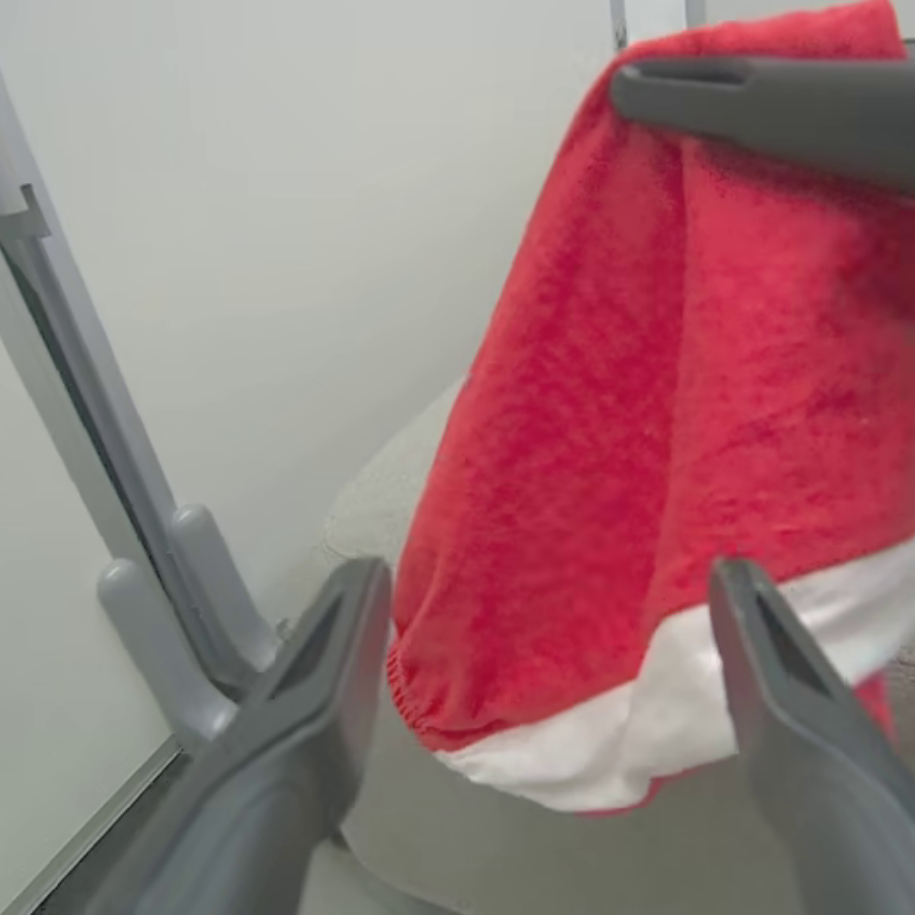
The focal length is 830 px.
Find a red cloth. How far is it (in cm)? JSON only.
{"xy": [690, 408], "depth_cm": 16.5}
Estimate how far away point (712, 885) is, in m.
0.36
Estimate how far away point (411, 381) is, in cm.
96.4
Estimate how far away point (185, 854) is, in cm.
6.7
